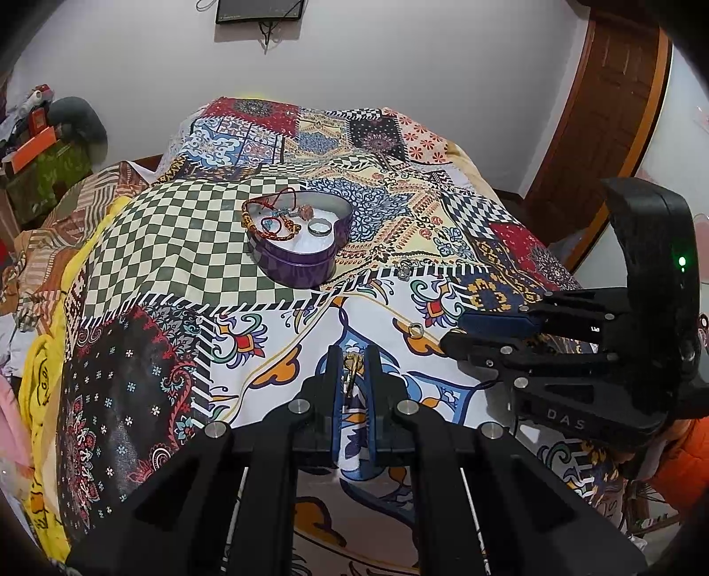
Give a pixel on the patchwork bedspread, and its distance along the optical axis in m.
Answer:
(169, 239), 0.204 m

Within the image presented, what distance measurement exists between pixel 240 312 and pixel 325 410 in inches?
5.22

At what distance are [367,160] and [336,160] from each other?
0.168 ft

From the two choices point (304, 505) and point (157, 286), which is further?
point (157, 286)

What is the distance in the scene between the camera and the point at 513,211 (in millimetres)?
1820

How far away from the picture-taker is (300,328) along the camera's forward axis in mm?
183

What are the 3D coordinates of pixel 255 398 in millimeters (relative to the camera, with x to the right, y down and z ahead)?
(-54, 61, 132)

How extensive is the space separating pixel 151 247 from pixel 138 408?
144mm

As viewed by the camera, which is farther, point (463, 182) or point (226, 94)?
point (226, 94)

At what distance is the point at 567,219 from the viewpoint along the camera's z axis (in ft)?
4.666

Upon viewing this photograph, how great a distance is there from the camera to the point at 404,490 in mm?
91

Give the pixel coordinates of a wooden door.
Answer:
[616,102]

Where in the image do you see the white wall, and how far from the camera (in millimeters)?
(399, 53), 1020 millimeters

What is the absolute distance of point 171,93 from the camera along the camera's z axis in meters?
0.867

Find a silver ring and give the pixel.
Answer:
[319,228]

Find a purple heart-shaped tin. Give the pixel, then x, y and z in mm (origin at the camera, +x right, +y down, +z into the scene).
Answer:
[296,262], at (-43, -17, 197)

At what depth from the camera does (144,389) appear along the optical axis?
121 millimetres

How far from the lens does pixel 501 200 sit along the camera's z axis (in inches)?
75.09

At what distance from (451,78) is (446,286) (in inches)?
62.91

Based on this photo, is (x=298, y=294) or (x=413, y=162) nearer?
(x=298, y=294)

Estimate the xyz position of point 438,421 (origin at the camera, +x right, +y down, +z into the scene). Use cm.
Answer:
(2.5, 4.0, 7.1)

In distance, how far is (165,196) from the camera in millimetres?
234
